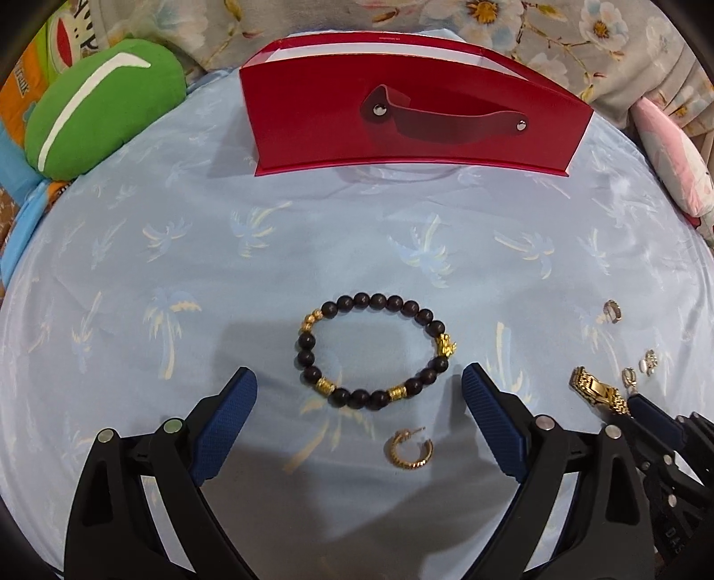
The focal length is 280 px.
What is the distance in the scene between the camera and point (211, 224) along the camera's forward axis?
169 mm

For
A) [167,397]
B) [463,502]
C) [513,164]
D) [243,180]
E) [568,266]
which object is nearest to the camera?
[463,502]

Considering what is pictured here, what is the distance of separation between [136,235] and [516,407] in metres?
0.264

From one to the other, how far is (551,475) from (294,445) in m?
0.096

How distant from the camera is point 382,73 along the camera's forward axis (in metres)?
0.143

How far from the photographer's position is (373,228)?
0.543ft

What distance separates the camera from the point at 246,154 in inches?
8.63

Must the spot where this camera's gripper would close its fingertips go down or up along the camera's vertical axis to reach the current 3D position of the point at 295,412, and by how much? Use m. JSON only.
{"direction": "down", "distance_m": 0.018}

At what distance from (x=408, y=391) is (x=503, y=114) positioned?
0.699 ft

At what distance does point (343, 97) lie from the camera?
156 mm

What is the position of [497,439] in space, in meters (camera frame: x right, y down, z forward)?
(0.048, 0.051, 0.074)

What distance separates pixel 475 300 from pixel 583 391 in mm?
86

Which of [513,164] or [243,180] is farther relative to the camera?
[513,164]

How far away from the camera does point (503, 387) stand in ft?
0.372

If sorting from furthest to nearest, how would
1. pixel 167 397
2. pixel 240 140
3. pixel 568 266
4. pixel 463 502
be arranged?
pixel 240 140 > pixel 568 266 > pixel 167 397 > pixel 463 502

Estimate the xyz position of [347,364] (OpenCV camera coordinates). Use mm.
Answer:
(-4, 34, 121)

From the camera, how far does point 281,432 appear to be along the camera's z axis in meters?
0.103

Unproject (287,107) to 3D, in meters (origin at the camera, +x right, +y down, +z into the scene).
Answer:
(-0.049, -0.128, 0.158)

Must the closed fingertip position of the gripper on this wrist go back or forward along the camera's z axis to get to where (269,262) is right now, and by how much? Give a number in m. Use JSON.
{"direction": "forward", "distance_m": 0.020}

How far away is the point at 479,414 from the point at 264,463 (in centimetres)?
9.1

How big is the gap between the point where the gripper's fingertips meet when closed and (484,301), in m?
0.076

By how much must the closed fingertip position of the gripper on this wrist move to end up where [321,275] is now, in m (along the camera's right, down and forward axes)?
(-0.019, -0.042, 0.015)

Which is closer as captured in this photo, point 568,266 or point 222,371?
point 222,371

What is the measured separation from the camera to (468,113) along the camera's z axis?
171 mm

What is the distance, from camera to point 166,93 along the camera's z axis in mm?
310

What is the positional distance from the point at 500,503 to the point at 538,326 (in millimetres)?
96

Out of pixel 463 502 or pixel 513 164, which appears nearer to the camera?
pixel 463 502
